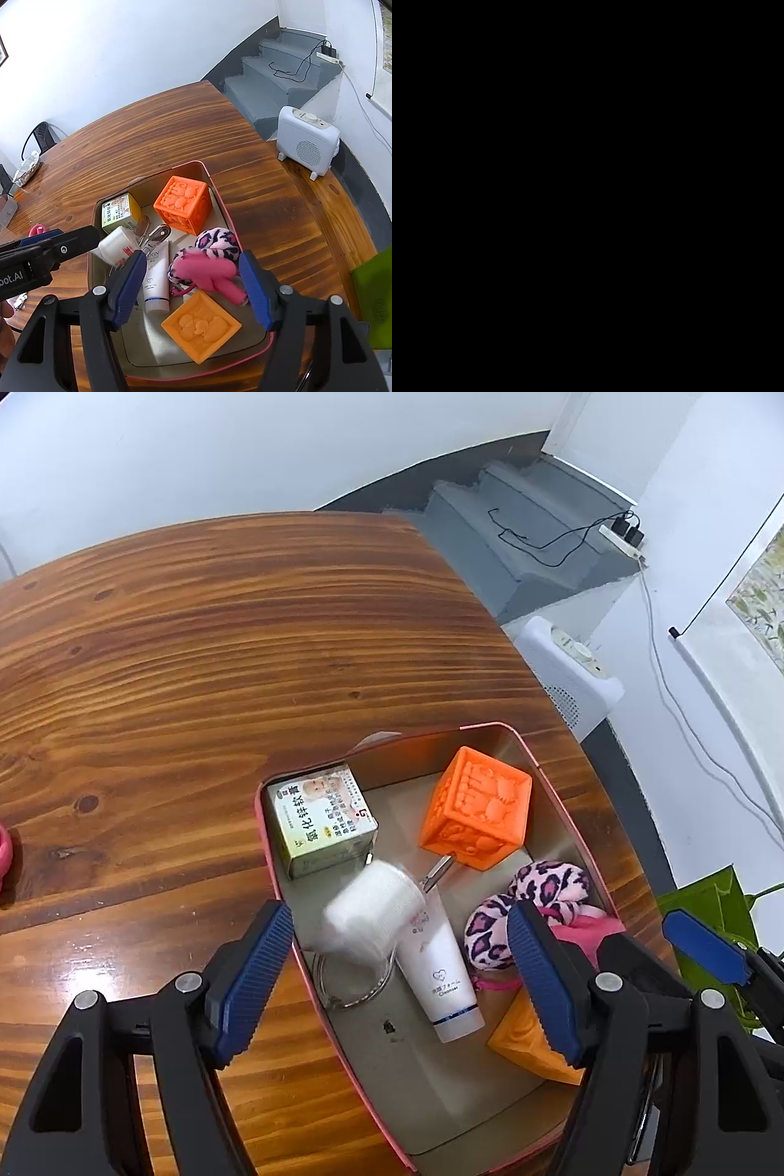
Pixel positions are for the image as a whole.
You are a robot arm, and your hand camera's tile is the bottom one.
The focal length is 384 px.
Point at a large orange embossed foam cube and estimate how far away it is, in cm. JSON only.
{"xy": [478, 810], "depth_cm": 22.1}
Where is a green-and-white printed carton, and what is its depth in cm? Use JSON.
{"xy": [324, 819], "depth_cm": 20.0}
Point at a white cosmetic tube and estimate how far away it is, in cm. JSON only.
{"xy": [443, 966], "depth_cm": 20.3}
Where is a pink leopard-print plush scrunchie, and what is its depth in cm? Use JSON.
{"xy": [490, 933], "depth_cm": 20.6}
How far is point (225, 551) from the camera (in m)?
0.387
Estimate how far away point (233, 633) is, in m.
0.317
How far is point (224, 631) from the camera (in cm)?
31.6
